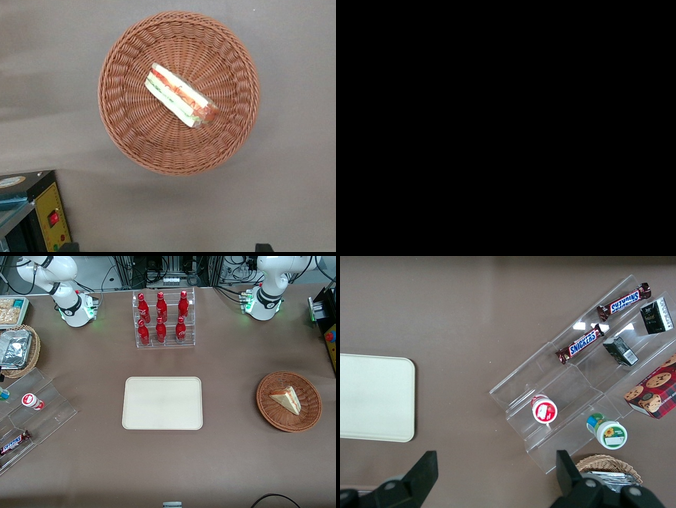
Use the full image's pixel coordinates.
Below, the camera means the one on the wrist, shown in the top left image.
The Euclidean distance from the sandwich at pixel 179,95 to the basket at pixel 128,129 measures 14.5 cm.
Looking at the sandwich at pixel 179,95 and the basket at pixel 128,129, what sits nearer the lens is the sandwich.
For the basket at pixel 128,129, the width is 29.0 cm.
